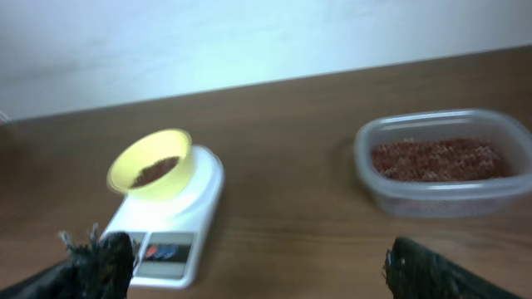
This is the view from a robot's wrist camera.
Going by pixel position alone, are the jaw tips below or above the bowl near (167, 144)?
Below

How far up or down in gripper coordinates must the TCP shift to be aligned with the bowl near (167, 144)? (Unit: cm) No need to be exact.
10 cm down

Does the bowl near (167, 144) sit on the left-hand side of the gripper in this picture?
Yes

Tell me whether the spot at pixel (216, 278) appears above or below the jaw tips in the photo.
Below

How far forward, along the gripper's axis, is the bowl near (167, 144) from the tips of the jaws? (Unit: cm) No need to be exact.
32 cm

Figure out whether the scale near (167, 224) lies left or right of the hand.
Left

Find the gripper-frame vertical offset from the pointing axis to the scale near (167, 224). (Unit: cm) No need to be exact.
17 cm down

